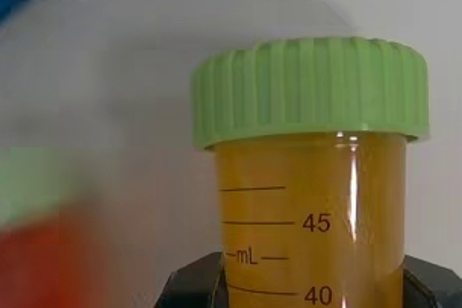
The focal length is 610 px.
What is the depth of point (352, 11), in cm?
11.4
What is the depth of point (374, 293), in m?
0.08
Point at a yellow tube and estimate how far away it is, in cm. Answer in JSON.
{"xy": [311, 204], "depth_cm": 7.9}
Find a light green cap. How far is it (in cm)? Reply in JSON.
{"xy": [308, 84], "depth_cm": 7.5}
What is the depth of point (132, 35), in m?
0.12
